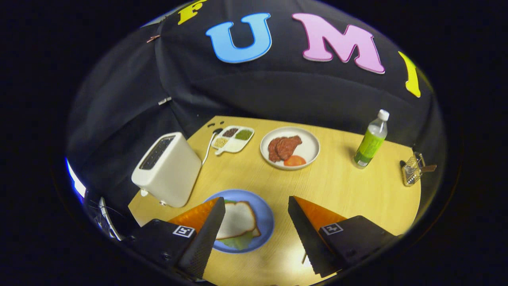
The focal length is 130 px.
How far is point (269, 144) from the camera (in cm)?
46.2
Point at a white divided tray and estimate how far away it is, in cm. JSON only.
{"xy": [235, 144], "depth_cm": 49.4}
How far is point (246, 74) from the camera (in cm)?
50.5
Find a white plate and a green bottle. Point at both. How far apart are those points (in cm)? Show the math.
White plate: at (307, 149), depth ≈ 43.1 cm
Green bottle: at (360, 160), depth ≈ 30.6 cm
Difference across the image ≈ 14.5 cm
Depth difference = 43.1 - 30.6 = 12.5 cm
Distance = sqrt(difference across the image^2 + depth difference^2) = sqrt(14.5^2 + 12.5^2) = 19.1 cm
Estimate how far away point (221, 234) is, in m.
0.23
